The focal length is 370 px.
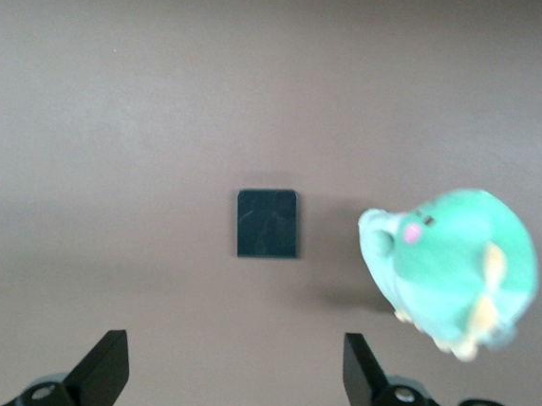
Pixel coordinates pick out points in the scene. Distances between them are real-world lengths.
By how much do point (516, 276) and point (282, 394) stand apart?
1.067 feet

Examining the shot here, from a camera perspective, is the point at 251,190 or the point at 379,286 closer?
the point at 379,286

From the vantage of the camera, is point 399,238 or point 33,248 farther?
point 33,248

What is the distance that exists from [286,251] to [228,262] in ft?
0.24

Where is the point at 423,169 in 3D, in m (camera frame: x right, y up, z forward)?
(0.180, 0.040, 0.437)

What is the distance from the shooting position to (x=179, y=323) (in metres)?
0.47

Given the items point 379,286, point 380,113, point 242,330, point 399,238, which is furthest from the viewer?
point 242,330

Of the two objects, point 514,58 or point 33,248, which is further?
point 33,248

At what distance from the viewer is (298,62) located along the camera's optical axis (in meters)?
0.44

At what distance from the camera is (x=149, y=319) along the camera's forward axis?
47.3 centimetres

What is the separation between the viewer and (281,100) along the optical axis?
441 mm

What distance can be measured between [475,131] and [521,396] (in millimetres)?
328

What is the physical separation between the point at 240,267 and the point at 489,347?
1.047 feet

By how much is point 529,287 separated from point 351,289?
210mm

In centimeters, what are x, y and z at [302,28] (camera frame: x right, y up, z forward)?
(3.7, 20.4, 43.3)

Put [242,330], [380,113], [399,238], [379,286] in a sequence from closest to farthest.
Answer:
[399,238] → [379,286] → [380,113] → [242,330]

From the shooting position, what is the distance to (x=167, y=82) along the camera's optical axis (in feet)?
1.47

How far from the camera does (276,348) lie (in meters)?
0.46

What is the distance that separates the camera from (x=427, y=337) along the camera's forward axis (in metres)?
0.45

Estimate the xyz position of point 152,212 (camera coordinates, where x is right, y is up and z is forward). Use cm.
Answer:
(-15.1, -1.2, 46.2)

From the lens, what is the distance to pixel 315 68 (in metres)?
0.44

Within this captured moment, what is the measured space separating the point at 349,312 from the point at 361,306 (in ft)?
0.05

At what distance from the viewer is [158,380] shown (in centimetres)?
47.9
